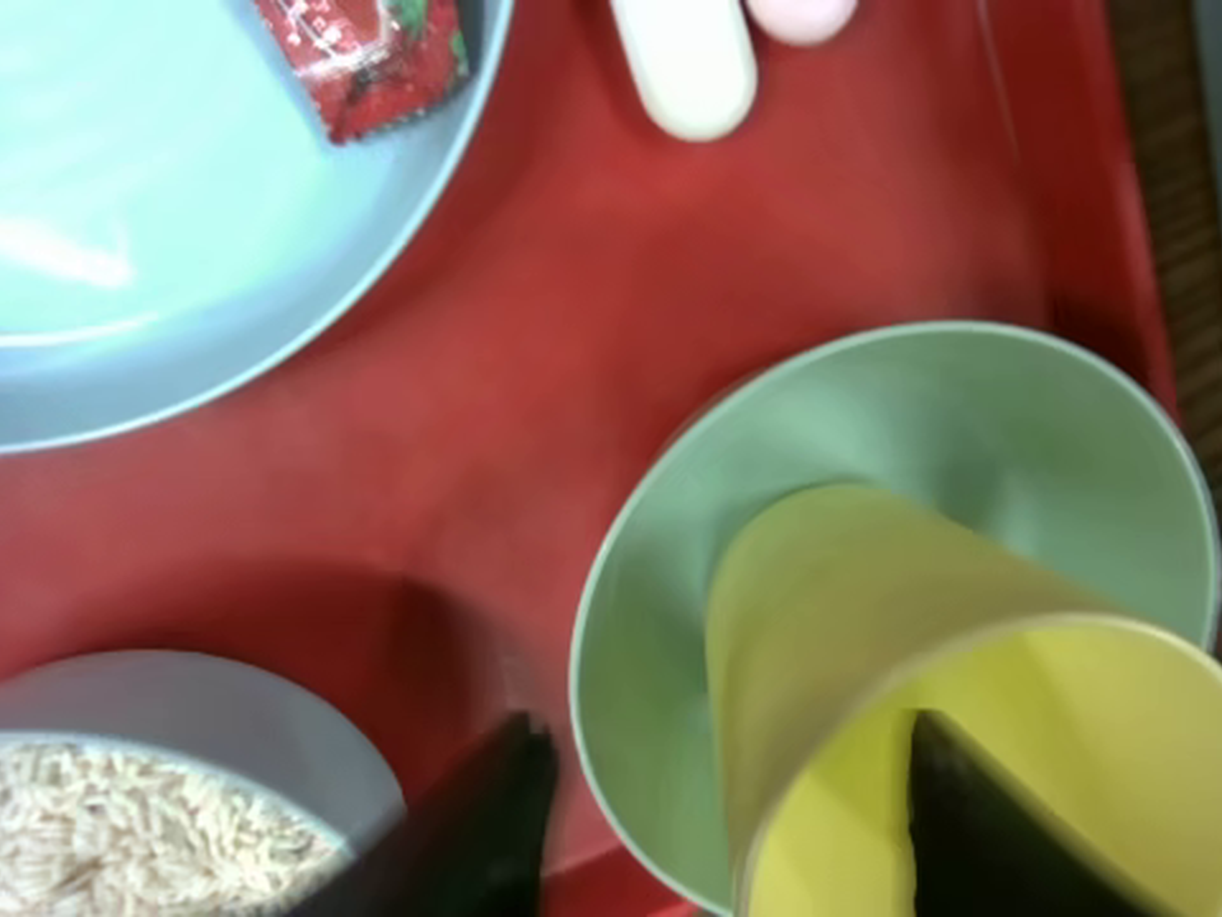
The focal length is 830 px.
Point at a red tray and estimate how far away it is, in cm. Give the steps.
Position in the image: (339, 531)
Endpoints: (61, 656), (1106, 52)
Span in the image = sqrt((1106 - 61)^2 + (656 - 52)^2) = 1207 px
Physical span: about 23.3 cm
Depth = focal length * physical span / span in the image = 830 * 23.3 / 1207 = 16.0 cm
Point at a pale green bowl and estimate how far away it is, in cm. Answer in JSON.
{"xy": [968, 416], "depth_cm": 16.6}
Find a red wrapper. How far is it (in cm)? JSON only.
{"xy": [375, 52], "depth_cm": 13.3}
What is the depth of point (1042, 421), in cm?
15.5
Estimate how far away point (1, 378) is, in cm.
13.9
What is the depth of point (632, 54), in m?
0.145
